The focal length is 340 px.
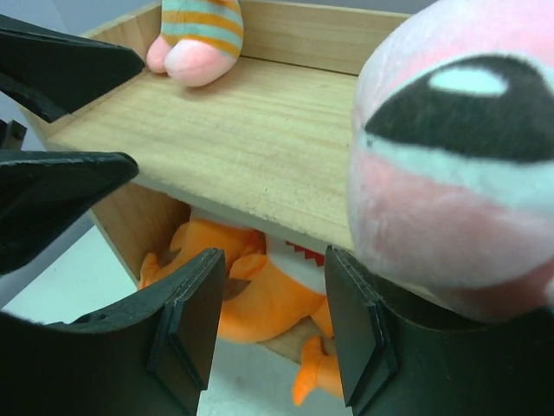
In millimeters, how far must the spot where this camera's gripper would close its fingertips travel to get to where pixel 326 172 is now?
93

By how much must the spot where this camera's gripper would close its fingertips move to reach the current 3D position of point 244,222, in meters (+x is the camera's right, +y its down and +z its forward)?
(-0.016, -0.009, 0.062)

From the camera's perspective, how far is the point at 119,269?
2.282 feet

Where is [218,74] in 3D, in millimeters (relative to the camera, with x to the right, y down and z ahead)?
(-50, -117, 301)

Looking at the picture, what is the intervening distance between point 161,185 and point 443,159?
7.74 inches

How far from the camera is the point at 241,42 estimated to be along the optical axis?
313 mm

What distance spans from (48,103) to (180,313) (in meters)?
0.17

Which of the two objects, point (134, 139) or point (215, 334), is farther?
point (134, 139)

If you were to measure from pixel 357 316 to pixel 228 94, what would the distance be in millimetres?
254

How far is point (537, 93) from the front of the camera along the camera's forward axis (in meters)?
0.06

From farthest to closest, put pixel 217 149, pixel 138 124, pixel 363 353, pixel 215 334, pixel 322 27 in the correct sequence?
pixel 322 27, pixel 138 124, pixel 217 149, pixel 215 334, pixel 363 353

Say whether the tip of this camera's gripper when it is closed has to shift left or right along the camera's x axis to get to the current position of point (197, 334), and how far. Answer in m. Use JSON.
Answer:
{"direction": "left", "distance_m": 0.020}

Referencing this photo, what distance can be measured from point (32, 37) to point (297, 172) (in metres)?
0.16

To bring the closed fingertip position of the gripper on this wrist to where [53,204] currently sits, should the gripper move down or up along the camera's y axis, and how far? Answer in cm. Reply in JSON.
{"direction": "up", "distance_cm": 1.9}

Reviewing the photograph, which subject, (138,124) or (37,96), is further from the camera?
(138,124)

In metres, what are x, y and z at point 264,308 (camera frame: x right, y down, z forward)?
(-0.011, 0.101, 0.338)

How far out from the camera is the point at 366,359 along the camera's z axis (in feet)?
0.28

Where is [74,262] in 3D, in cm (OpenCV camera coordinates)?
(-42.4, 11.7, 71.6)

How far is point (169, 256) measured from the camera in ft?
1.37

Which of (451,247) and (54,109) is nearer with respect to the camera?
(451,247)

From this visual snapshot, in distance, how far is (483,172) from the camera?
0.210 feet

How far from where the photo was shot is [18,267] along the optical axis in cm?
14.8

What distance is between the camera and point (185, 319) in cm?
8.8

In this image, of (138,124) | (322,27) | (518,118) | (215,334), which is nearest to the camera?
(518,118)

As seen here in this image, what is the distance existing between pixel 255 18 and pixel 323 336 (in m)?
0.32

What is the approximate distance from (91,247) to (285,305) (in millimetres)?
578

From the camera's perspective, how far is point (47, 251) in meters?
0.72
